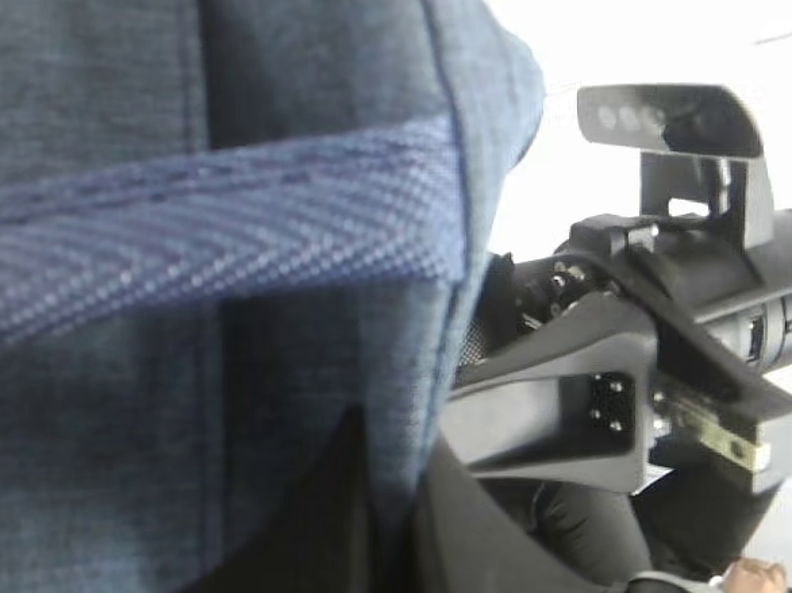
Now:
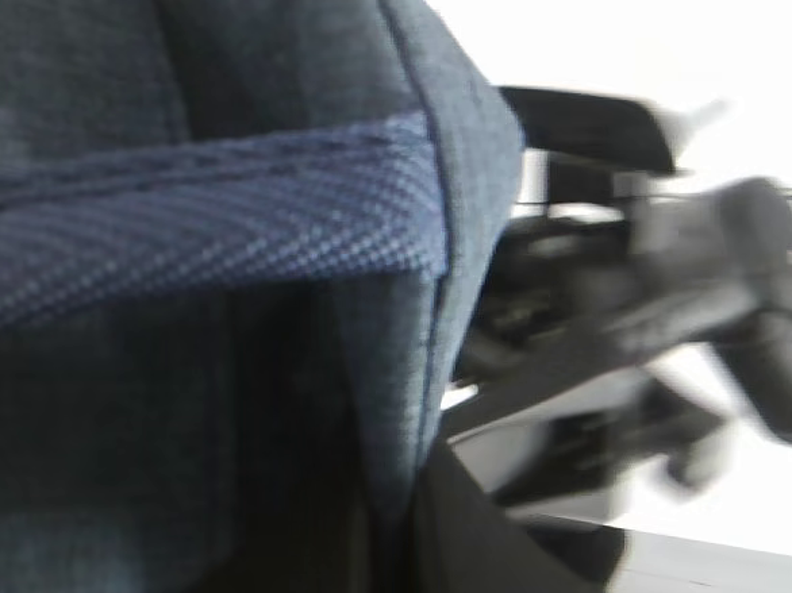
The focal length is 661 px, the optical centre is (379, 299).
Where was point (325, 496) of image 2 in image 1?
on the gripper
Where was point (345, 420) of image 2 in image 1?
moved
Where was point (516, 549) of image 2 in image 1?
on the gripper
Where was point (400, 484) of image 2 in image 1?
on the gripper
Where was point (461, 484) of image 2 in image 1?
on the gripper
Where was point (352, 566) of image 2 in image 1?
on the gripper
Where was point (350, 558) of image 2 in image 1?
on the gripper
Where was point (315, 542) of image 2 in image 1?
on the gripper
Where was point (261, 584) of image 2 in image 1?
on the gripper
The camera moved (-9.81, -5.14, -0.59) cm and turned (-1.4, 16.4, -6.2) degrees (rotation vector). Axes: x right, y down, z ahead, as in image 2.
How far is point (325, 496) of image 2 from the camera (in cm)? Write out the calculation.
Match in image 1: it moves with the camera, so can't triangulate
Depth by eye ≈ 8.7 cm
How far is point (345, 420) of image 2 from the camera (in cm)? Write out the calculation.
Match in image 1: it moved, so can't triangulate
Depth by eye ≈ 11.4 cm
